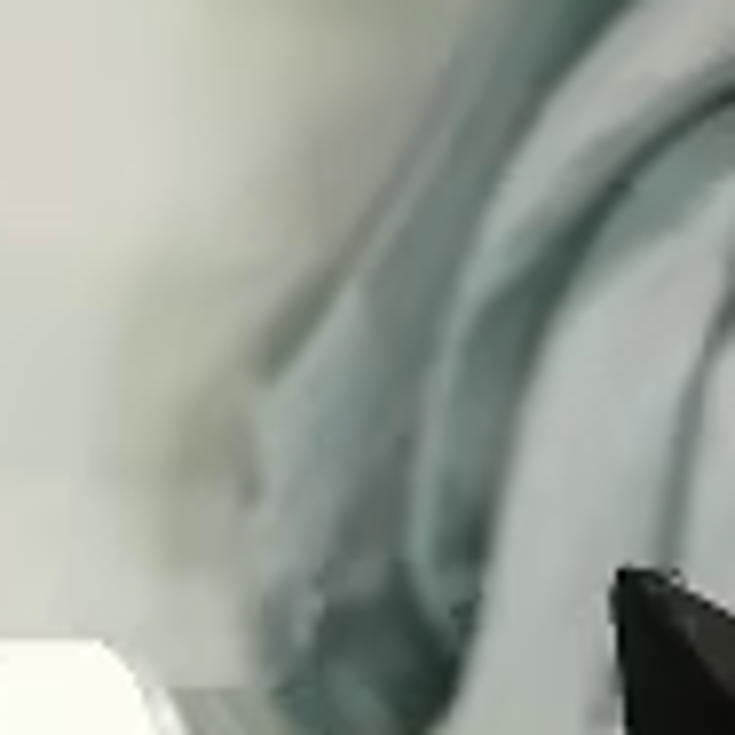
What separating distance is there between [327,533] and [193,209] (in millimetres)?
69

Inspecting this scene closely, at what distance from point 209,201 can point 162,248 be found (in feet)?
0.03

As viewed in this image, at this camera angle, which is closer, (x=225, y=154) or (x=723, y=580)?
(x=225, y=154)

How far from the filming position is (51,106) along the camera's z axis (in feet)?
0.86

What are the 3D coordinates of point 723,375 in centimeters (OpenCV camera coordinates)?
(6.4, 0.1, 34.9)

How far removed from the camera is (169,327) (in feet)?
0.95

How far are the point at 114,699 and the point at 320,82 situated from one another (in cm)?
11.1

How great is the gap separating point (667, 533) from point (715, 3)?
0.347ft

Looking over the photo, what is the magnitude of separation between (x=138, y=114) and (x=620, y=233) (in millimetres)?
86

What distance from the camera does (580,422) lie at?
33.8 centimetres

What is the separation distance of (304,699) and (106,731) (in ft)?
0.12

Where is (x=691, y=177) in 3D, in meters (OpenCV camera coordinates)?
(0.053, -0.031, 0.314)

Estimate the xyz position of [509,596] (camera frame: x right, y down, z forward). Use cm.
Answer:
(2.6, 4.2, 35.2)

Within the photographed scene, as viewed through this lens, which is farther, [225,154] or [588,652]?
[588,652]

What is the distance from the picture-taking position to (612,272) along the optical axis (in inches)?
12.61

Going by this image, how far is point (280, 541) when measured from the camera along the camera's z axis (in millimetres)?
320

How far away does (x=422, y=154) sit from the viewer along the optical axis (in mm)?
296

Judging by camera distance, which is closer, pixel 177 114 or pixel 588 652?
pixel 177 114

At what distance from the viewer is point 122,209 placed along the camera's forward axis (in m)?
0.28

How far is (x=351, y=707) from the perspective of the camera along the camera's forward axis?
0.35 meters

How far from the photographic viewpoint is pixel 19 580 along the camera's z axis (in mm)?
298
